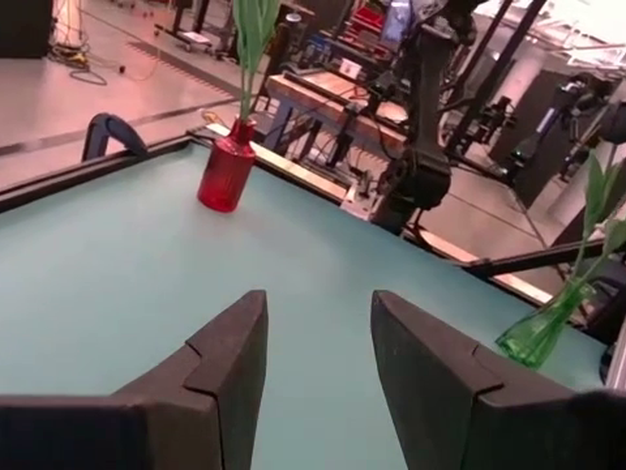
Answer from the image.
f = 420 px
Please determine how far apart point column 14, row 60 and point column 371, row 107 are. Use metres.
2.90

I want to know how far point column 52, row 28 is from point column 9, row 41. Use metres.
0.37

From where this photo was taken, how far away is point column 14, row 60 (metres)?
3.03

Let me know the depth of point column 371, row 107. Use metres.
1.77

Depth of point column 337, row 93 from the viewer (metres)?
1.83

